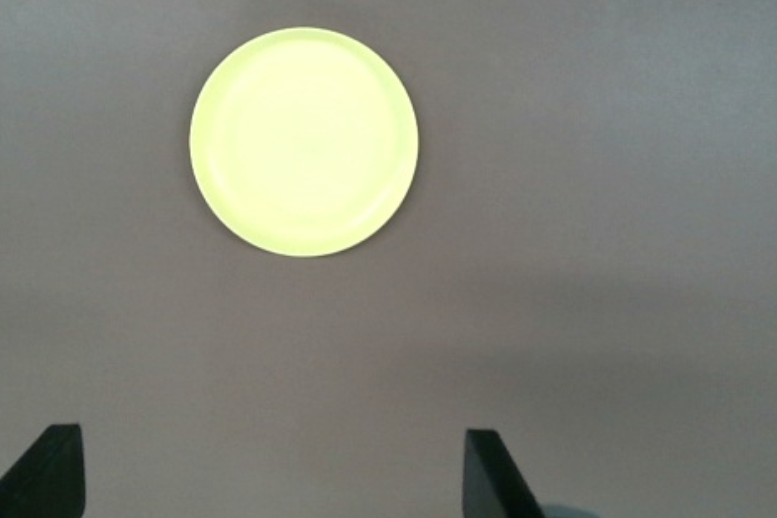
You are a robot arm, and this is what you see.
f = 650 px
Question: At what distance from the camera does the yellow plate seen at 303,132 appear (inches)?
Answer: 21.1 inches.

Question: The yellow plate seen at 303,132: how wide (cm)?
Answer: Looks like 18.5 centimetres.

